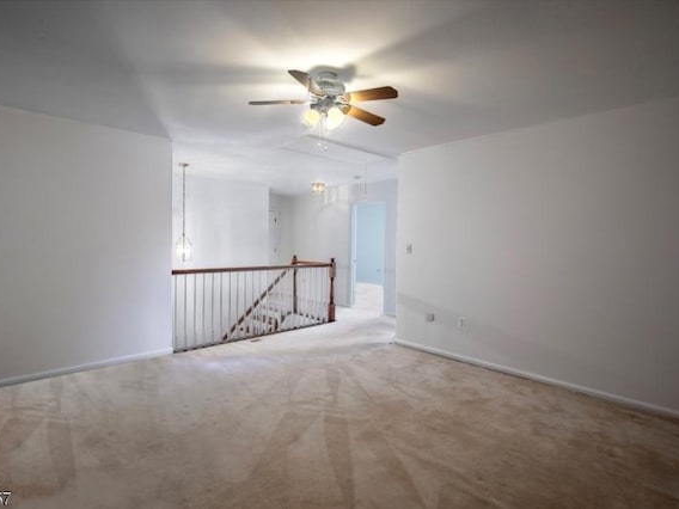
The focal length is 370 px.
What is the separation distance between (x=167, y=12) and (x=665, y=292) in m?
3.86

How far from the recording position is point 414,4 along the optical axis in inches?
71.0

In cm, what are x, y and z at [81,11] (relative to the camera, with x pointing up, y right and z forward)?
(122, -129, 182)

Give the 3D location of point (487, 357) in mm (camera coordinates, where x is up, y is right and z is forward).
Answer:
(-1083, 1542, 3946)

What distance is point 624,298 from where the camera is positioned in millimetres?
3134

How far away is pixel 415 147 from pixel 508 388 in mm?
2763

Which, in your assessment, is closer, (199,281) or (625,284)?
(625,284)

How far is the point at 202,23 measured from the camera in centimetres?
193

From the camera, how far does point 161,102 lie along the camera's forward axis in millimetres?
3015

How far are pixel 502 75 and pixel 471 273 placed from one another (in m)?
2.09

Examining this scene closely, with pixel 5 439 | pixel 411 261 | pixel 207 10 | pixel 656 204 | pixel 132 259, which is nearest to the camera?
pixel 207 10

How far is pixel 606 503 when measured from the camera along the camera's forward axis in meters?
1.91

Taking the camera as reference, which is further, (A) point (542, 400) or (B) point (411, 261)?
(B) point (411, 261)

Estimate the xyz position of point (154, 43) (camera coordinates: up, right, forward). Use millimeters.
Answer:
(1217, -1066, 2116)

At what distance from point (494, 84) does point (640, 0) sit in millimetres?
948

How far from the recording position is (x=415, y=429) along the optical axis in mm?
2567

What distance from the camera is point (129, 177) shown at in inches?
150

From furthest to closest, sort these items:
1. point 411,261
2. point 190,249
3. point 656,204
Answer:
1. point 190,249
2. point 411,261
3. point 656,204

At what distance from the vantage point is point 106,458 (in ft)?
7.00

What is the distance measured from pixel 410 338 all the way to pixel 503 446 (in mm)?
2266

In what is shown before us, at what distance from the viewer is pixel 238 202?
7.45 m

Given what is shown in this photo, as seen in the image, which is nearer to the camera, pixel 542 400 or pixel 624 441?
pixel 624 441

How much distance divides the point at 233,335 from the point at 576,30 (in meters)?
6.60
